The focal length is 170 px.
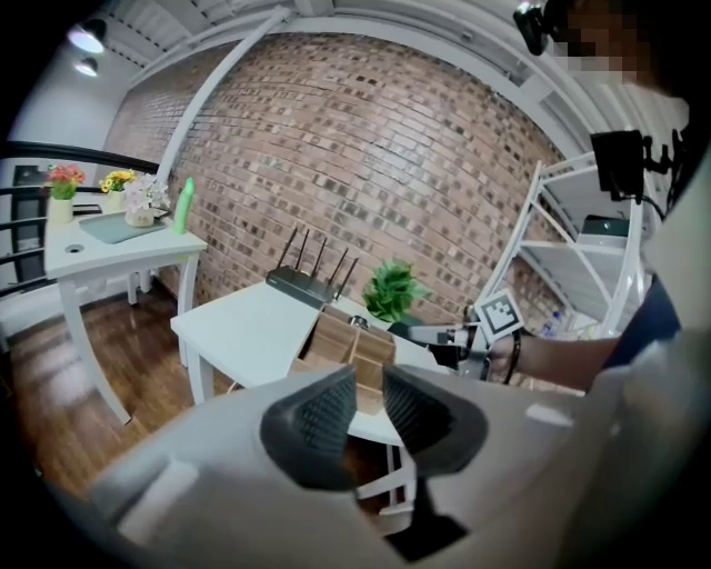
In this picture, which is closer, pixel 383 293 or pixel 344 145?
pixel 383 293

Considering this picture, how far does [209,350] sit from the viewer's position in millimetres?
230

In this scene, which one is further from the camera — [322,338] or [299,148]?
[299,148]

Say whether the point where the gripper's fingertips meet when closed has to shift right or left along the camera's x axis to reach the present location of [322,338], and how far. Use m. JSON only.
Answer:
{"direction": "left", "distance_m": 0.092}

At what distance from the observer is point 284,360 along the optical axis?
313mm

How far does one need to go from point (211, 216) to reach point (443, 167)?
127.6cm

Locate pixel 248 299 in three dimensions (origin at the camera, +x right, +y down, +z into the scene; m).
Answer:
(-0.315, 0.047, 0.419)

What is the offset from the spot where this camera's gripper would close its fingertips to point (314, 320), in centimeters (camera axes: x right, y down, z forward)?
(-9.9, 2.2, 21.3)

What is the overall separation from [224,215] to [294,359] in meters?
0.96

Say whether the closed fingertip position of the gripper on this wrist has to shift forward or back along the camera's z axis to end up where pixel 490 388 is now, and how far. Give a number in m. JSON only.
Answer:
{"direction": "back", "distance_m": 0.052}

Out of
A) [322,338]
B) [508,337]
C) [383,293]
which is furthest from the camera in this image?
[383,293]

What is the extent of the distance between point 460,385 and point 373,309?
1.484ft

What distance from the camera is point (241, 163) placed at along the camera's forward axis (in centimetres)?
68.3

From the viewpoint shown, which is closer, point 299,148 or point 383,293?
point 383,293

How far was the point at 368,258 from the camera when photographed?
2.527ft

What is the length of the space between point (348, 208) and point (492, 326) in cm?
70.3

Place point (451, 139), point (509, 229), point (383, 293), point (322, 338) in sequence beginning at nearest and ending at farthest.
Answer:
point (322, 338) → point (383, 293) → point (451, 139) → point (509, 229)

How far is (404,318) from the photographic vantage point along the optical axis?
73.1 centimetres

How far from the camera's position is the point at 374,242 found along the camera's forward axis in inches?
29.66

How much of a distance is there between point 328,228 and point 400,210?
341mm

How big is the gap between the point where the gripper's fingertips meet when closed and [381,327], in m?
0.42

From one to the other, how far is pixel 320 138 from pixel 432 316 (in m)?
1.05

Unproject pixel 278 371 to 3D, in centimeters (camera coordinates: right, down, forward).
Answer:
(-15.7, 17.0, 28.1)

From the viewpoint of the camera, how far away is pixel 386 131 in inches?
24.93

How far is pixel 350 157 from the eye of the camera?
2.203 feet

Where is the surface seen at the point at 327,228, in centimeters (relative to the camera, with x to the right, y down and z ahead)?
(-15.4, -25.4, 74.8)

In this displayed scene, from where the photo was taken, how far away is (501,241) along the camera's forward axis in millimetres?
711
